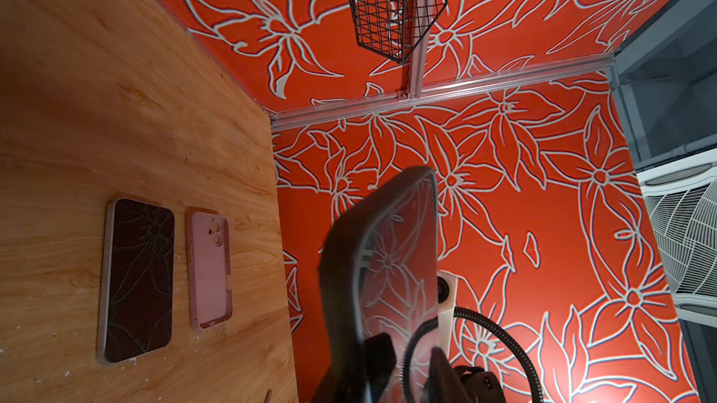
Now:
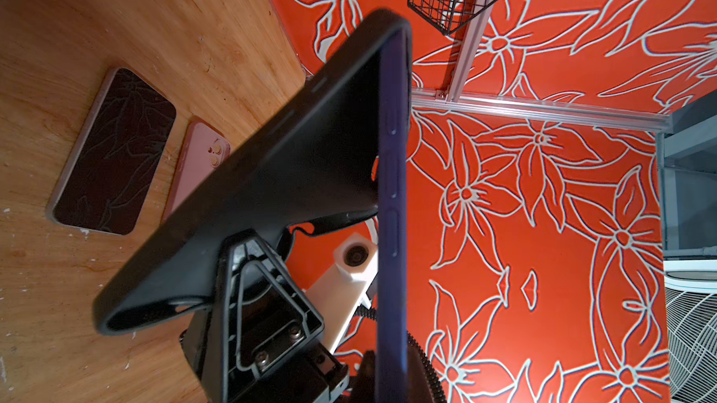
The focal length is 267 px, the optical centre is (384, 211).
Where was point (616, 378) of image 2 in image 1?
[625, 302]
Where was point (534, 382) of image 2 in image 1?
[556, 330]
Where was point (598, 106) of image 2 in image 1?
[549, 62]
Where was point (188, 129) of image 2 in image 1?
[186, 223]
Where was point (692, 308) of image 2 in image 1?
[674, 208]
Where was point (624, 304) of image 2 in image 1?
[615, 236]
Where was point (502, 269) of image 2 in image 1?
[502, 239]
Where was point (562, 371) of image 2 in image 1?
[577, 312]
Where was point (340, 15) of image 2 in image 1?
[289, 54]
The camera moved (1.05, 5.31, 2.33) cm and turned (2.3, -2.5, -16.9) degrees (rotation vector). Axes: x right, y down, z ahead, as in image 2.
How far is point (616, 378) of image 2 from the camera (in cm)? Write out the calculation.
Same point in image 1: (625, 302)
Lens distortion: small, but non-square pixels can throw off triangulation
Estimated depth ≈ 60.3 cm
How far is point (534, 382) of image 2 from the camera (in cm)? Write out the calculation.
Same point in image 1: (556, 330)
Lens distortion: small, but non-square pixels can throw off triangulation
Estimated depth ≈ 61.0 cm
